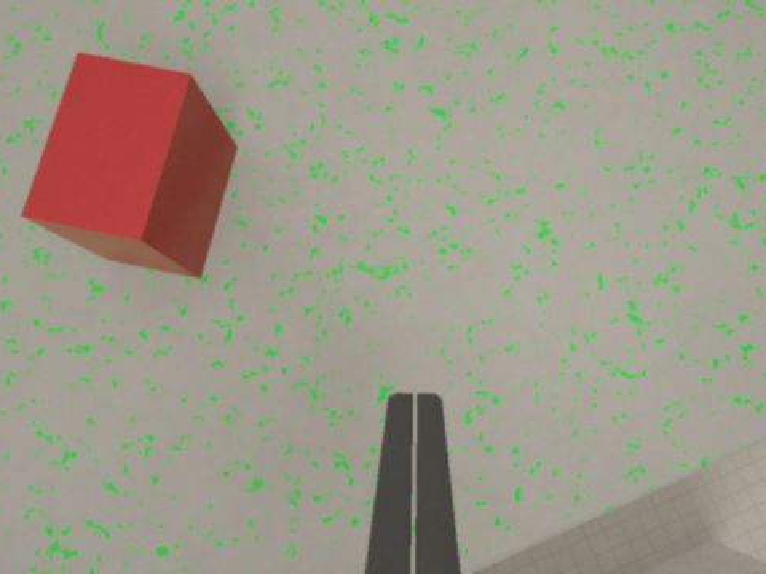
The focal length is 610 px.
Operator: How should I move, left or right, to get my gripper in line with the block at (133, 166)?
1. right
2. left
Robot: 2. left
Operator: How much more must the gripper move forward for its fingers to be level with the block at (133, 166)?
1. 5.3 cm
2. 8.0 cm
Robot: 1. 5.3 cm
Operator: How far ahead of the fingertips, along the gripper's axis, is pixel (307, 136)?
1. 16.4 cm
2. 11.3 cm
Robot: 2. 11.3 cm
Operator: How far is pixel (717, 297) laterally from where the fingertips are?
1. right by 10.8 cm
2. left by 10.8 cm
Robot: 1. right by 10.8 cm
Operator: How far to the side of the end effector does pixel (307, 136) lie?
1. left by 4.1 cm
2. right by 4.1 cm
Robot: 1. left by 4.1 cm
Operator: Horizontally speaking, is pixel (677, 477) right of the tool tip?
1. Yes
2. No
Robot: 1. Yes
